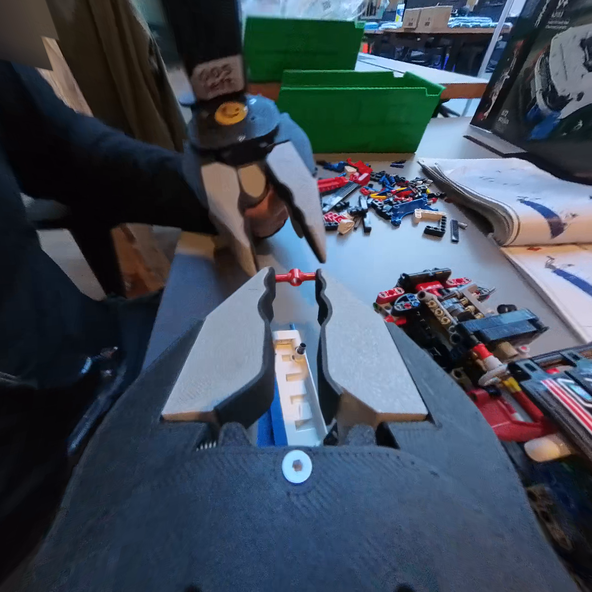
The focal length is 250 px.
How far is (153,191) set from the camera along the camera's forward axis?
1.017ft

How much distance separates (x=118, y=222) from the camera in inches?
14.42

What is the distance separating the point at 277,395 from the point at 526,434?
13.2cm

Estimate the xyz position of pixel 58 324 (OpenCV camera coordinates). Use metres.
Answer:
(-0.203, 0.024, 0.213)

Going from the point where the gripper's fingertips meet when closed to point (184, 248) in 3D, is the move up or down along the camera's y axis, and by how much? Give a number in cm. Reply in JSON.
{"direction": "up", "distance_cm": 4.2}

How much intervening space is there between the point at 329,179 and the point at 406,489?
412 mm

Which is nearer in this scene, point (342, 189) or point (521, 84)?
point (342, 189)

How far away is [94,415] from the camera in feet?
0.626

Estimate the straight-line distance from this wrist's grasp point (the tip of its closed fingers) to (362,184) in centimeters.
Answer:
31.2

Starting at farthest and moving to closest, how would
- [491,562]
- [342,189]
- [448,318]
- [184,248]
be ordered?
[342,189], [184,248], [448,318], [491,562]

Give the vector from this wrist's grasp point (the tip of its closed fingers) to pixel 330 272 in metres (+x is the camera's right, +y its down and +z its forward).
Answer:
(0.038, -0.011, 0.112)

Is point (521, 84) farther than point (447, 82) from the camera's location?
No

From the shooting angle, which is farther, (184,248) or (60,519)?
(184,248)

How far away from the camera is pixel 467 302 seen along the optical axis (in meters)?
0.194

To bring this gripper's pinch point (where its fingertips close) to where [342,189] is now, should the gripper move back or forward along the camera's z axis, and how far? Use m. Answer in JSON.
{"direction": "forward", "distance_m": 0.225}

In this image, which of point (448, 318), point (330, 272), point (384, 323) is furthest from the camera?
point (330, 272)

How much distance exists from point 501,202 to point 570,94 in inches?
14.15

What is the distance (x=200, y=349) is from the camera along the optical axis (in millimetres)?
82

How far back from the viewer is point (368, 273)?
263 mm

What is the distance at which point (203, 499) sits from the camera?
0.045 m

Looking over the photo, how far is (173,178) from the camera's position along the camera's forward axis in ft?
0.982

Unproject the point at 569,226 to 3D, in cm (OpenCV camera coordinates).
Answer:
(29.4, -7.5, 26.8)

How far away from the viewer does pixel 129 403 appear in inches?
2.57

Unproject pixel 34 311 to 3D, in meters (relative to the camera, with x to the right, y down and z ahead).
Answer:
(-0.209, 0.012, 0.199)

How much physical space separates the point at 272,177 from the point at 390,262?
15.9 centimetres

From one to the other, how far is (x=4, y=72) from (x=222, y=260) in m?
0.256

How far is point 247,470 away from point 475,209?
398 mm
